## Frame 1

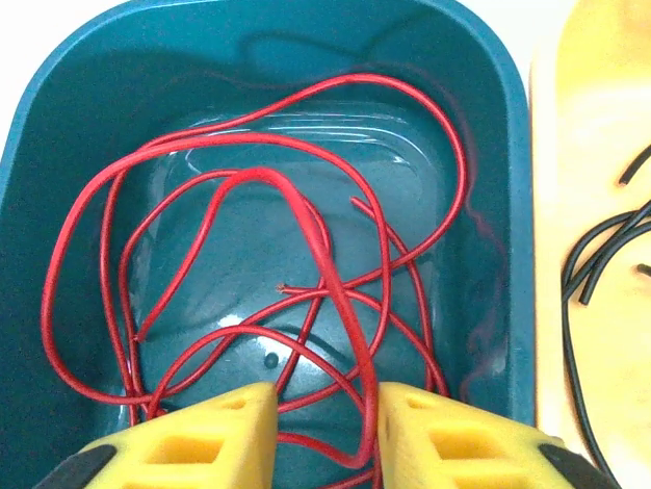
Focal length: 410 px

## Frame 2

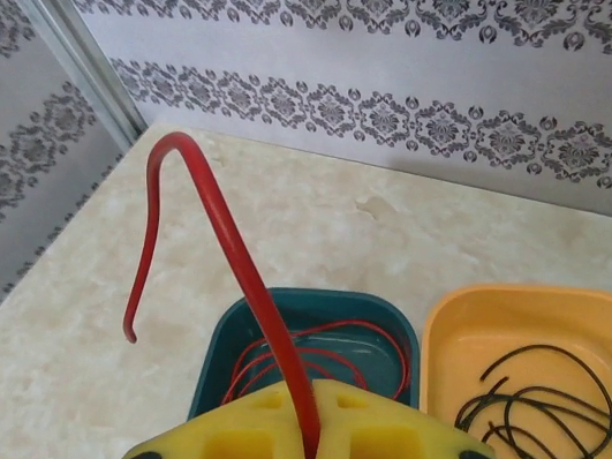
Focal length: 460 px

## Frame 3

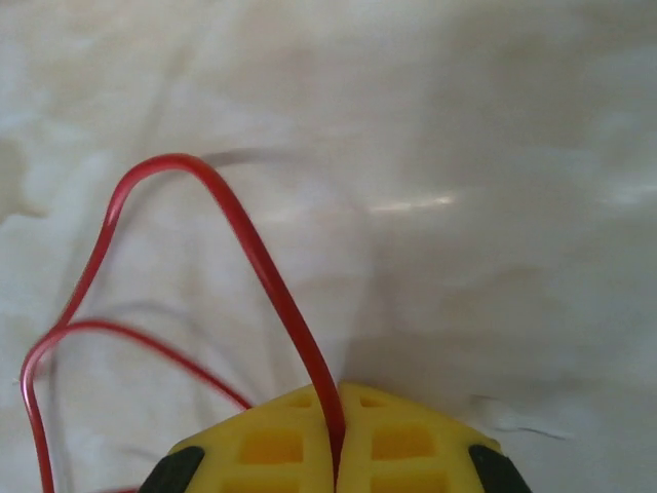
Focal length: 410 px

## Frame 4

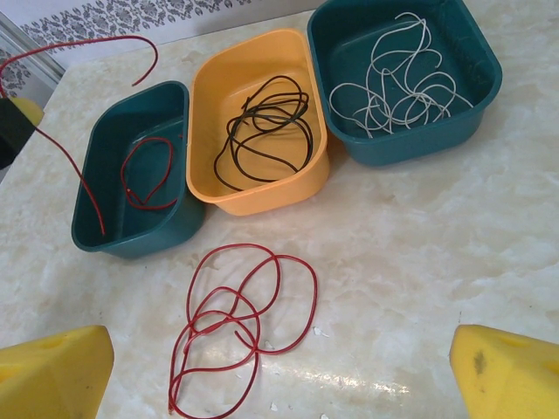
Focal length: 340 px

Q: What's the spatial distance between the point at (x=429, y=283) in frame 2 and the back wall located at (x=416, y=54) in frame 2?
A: The segment joining the point at (x=429, y=283) in frame 2 and the back wall located at (x=416, y=54) in frame 2 has a length of 8.1in.
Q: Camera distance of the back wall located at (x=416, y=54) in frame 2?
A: Looking through the camera, the back wall located at (x=416, y=54) in frame 2 is about 15.4in away.
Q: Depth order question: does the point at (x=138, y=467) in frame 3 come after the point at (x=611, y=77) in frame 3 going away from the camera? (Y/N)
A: Y
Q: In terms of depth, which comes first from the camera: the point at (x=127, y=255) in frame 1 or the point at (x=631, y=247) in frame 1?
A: Comparing how far the point at (x=127, y=255) in frame 1 and the point at (x=631, y=247) in frame 1 are from the camera, the nearer is the point at (x=631, y=247) in frame 1.
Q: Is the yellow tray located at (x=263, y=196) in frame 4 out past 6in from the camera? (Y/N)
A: Y
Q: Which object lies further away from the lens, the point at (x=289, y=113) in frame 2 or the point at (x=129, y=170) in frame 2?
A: For the point at (x=289, y=113) in frame 2 versus the point at (x=129, y=170) in frame 2, the deeper object is the point at (x=129, y=170) in frame 2.
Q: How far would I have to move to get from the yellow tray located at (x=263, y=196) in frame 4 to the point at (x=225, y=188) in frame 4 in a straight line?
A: Between the yellow tray located at (x=263, y=196) in frame 4 and the point at (x=225, y=188) in frame 4, the distance is 3.7in.
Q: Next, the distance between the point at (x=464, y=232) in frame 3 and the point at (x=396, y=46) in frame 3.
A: The estimated distance from the point at (x=396, y=46) in frame 3 to the point at (x=464, y=232) in frame 3 is 1.5in.
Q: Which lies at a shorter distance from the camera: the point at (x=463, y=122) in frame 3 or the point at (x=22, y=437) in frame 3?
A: Between the point at (x=463, y=122) in frame 3 and the point at (x=22, y=437) in frame 3, the one closer to the camera is the point at (x=463, y=122) in frame 3.
